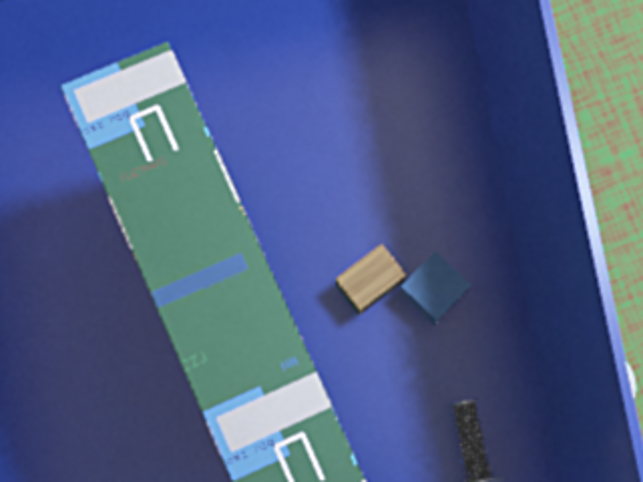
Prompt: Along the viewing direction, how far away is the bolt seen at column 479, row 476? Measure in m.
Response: 0.729 metres

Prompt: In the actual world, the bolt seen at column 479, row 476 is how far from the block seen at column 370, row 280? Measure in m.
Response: 0.142 metres

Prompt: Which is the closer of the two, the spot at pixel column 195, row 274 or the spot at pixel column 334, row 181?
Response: the spot at pixel column 195, row 274

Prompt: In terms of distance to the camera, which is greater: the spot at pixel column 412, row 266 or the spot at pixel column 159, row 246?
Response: the spot at pixel column 412, row 266

